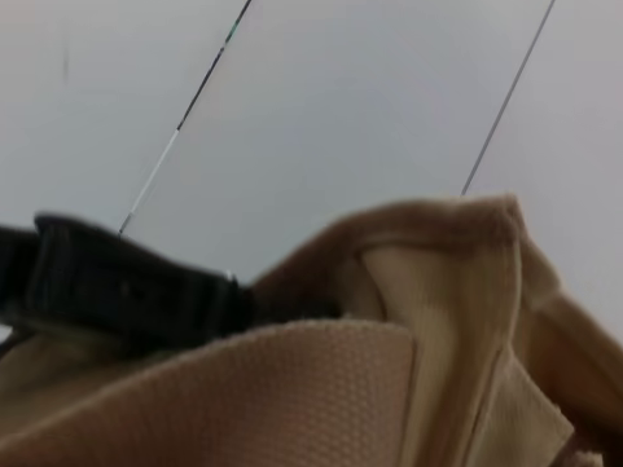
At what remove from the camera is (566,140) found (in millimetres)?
654

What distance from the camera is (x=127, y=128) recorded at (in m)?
0.851

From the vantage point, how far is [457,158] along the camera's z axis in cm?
68.3

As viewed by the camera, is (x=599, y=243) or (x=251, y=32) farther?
(x=251, y=32)

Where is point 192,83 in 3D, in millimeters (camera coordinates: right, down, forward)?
(-135, -170, 887)

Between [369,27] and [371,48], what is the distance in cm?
2.4

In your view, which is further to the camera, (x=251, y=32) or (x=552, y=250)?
(x=251, y=32)

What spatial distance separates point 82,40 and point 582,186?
508 millimetres

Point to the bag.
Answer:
(259,441)

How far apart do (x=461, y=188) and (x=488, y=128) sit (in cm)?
5.7

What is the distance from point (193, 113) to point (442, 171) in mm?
312

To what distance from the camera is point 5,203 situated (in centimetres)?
79.0

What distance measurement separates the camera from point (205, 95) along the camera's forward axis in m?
0.861

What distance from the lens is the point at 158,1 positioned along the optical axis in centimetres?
84.8

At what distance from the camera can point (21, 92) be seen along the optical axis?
77.9 centimetres

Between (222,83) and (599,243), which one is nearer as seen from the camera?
(599,243)

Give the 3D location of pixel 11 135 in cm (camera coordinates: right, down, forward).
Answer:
(-29.9, -9.8, 78.0)

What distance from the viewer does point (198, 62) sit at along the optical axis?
885mm
